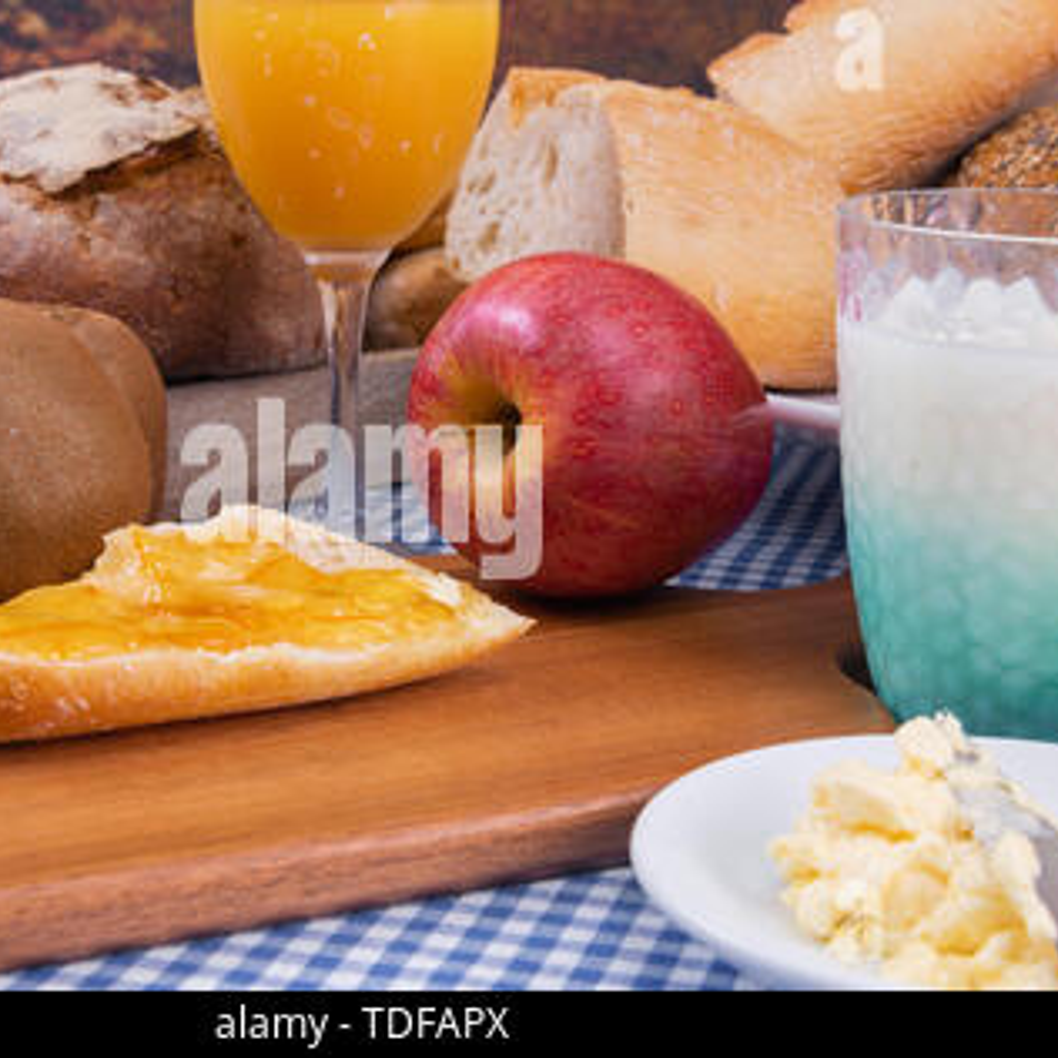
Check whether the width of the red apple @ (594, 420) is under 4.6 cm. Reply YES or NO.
NO
